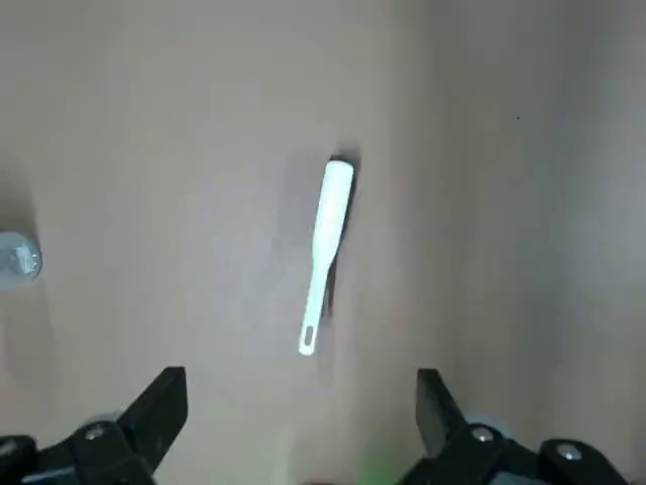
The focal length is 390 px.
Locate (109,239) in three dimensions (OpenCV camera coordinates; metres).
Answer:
(-0.345, -0.013, 0.625)

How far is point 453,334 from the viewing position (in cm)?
62.6

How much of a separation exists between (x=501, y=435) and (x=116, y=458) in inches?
3.45

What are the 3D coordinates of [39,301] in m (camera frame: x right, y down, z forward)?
(-0.479, 0.090, 0.652)

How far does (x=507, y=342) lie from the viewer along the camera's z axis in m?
0.625

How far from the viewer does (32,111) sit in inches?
23.27

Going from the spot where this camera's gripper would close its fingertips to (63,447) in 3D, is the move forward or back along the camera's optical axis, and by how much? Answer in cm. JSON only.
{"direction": "back", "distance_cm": 6.0}

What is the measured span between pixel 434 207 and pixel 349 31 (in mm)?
278

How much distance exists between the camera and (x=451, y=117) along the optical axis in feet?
1.841

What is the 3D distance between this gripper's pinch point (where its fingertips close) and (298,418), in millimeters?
569

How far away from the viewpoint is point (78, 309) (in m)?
0.651

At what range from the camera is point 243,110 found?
0.575m

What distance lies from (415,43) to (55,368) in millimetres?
785

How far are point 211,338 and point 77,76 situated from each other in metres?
0.451

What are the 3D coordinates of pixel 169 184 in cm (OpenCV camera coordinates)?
(-24.0, -9.8, 60.2)

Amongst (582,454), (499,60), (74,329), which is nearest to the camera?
(582,454)

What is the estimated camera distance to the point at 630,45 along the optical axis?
1.746 ft

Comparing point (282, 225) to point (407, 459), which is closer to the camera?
point (282, 225)

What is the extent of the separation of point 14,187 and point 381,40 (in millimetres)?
607

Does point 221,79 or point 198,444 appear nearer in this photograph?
point 221,79

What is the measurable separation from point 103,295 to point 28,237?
15.0cm

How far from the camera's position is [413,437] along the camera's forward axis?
66.5 centimetres

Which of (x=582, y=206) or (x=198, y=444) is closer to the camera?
(x=582, y=206)

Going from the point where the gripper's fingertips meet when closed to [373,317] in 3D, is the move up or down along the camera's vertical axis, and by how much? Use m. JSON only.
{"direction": "down", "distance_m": 0.061}

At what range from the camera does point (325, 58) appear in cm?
55.5

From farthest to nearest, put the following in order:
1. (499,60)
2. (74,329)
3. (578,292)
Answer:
(74,329) > (578,292) > (499,60)

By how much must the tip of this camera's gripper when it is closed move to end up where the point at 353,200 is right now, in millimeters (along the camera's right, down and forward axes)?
(52, -122, 436)
